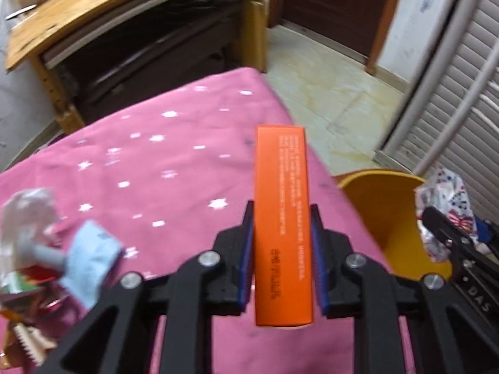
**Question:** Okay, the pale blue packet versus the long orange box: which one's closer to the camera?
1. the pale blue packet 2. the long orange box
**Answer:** 2. the long orange box

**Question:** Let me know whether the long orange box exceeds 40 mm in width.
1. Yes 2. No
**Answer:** 2. No

